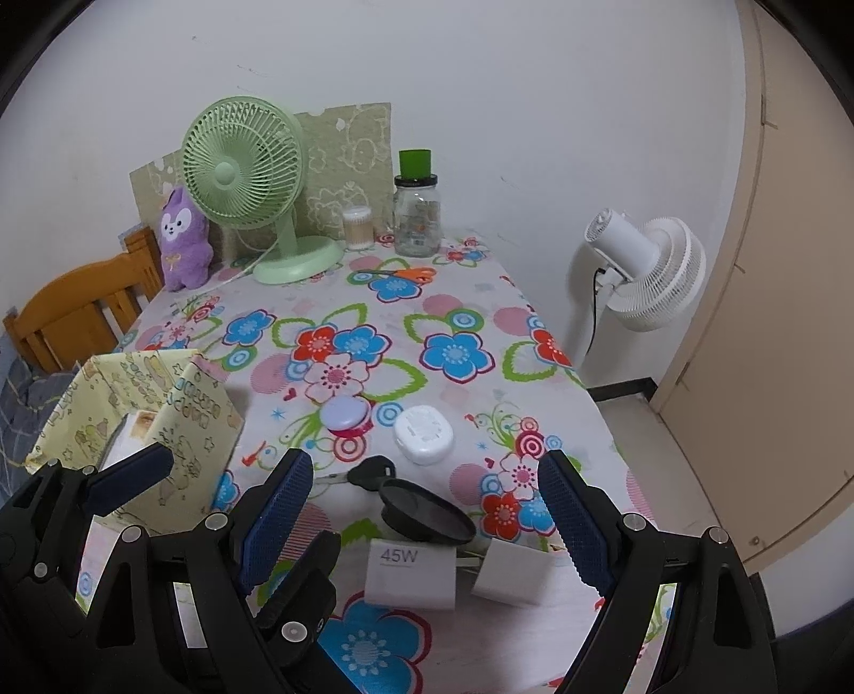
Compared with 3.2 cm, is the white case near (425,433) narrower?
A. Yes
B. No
B

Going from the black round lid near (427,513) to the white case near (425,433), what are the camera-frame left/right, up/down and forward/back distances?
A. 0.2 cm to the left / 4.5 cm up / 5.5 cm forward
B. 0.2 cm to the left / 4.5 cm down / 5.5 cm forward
A

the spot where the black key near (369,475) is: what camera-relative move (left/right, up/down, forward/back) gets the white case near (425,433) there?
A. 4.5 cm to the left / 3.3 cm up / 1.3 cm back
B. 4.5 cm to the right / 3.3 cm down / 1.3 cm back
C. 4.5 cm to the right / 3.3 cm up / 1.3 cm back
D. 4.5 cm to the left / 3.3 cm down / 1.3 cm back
D

